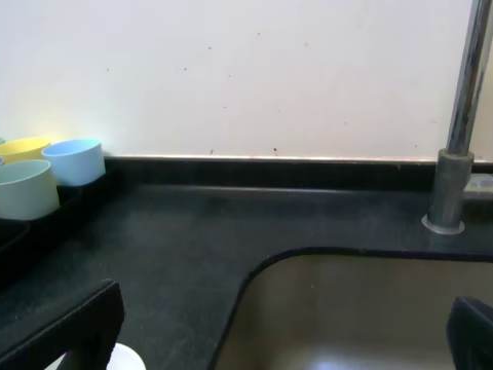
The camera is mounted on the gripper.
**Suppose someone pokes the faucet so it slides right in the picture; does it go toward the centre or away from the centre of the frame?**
Away from the centre

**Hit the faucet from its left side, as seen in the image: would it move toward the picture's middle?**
No

